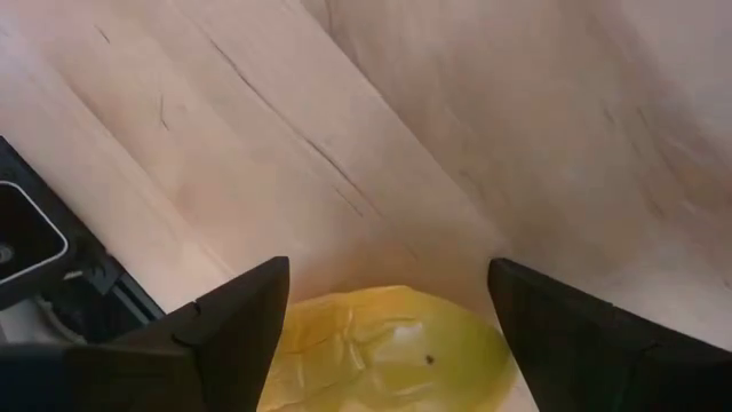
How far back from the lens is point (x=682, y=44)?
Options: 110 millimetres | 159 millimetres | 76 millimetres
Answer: 76 millimetres
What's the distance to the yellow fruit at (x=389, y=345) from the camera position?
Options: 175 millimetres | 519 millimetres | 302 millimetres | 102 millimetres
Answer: 102 millimetres
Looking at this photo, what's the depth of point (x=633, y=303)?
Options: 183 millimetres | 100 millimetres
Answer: 100 millimetres
